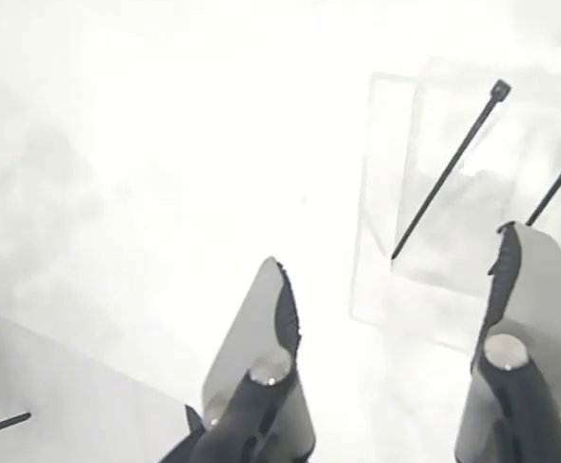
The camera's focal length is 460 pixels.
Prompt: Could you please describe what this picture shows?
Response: A two-fingered gripper is held over a bright white surface with thin black zip ties and a clear, flat plastic-looking item on it.

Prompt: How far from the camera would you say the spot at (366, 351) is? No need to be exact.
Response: 221 millimetres.

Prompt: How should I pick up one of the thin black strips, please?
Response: Please grip it gently around the middle of its strap, closing the fingers from either side.

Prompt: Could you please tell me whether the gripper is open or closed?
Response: The gripper is open.

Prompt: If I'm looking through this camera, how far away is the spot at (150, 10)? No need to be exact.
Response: 228 millimetres.

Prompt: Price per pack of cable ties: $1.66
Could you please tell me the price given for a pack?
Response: $1.66 per pack

